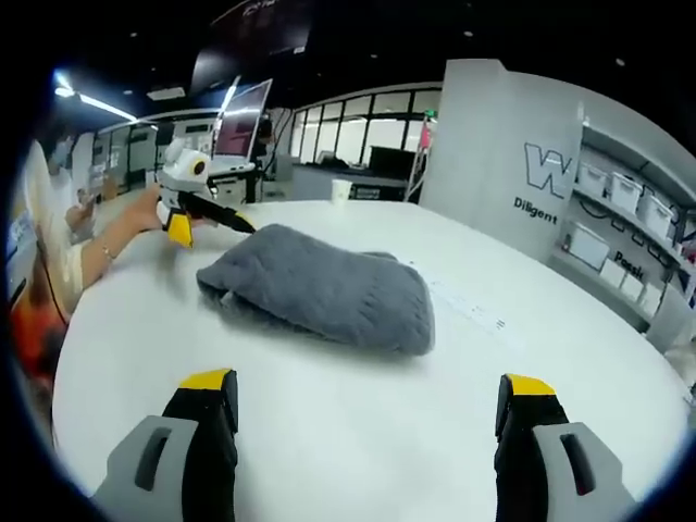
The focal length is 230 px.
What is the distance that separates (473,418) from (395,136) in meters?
4.246

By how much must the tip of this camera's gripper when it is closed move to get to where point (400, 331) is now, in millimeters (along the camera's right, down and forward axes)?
(26, 1, 80)

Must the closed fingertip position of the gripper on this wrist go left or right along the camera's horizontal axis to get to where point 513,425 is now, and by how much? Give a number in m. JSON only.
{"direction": "right", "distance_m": 0.047}

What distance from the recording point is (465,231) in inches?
32.30

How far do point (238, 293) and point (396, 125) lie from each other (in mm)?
4237

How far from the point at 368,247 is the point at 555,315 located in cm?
44.0

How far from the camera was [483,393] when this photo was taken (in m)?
0.189

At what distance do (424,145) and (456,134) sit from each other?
0.425 m

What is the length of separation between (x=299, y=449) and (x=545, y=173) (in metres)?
2.728

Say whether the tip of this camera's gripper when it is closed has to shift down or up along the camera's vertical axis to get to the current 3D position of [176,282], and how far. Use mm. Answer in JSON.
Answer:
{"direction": "up", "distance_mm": 39}

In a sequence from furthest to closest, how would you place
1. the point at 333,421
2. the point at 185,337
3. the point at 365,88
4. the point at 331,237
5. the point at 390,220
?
the point at 365,88, the point at 390,220, the point at 331,237, the point at 185,337, the point at 333,421

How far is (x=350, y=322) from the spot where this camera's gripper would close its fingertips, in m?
0.087

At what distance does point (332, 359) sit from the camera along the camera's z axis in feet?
0.690

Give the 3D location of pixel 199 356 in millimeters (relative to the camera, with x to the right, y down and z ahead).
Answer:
(-157, 83, 172)

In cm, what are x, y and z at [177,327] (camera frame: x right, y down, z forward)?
(-20.5, 6.4, 19.2)

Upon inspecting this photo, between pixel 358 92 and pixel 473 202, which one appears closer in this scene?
pixel 473 202

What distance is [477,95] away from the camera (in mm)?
1836

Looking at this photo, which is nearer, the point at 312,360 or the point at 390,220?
the point at 312,360

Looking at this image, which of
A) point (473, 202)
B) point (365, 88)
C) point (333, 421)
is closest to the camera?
point (333, 421)

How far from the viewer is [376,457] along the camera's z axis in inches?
5.03

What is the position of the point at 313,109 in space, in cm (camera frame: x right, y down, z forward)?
(-123.5, -424.6, 484.7)

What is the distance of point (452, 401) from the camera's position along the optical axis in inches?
7.06

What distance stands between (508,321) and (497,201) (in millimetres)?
2377

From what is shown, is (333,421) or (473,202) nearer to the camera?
(333,421)

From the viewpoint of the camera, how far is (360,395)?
0.585ft

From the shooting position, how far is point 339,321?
212 mm

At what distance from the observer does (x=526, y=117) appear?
1.570 metres
